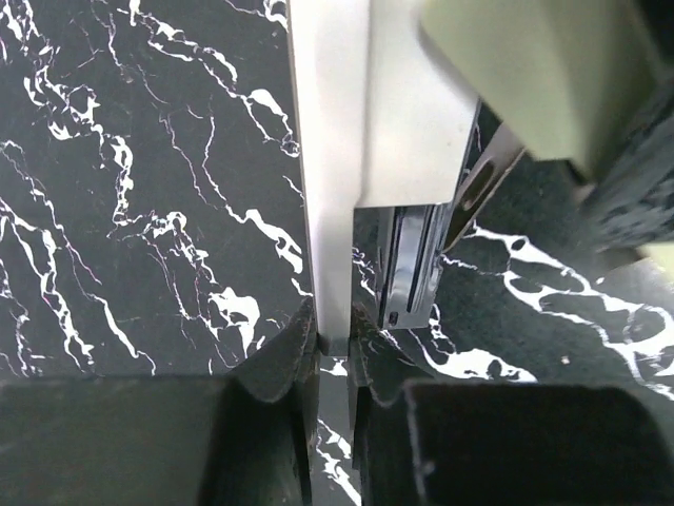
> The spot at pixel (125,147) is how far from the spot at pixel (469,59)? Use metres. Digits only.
0.297
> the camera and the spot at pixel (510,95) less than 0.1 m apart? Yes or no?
Yes
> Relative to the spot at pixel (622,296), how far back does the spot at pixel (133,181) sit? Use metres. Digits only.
0.115
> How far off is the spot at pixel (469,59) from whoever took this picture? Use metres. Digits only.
0.062
